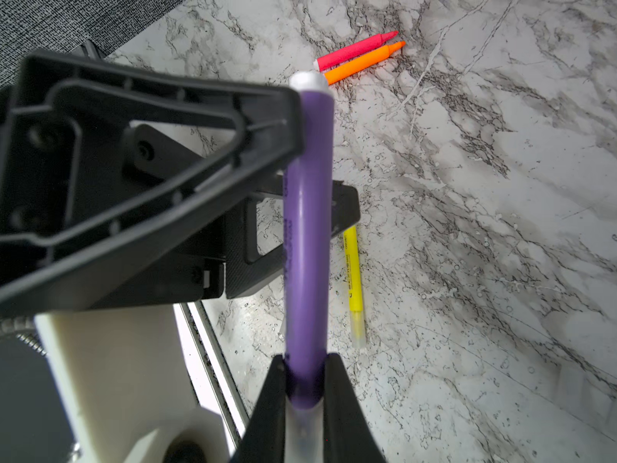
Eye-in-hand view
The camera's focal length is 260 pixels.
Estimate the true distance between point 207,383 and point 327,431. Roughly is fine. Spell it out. Eleven inches.
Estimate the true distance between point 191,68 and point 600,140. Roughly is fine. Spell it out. Twenty-two inches.
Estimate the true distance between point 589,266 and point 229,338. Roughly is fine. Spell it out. Fifteen inches.
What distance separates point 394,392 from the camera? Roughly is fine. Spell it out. Eleven inches.
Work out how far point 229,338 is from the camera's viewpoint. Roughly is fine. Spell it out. Twelve inches.
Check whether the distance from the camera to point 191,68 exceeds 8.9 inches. Yes.
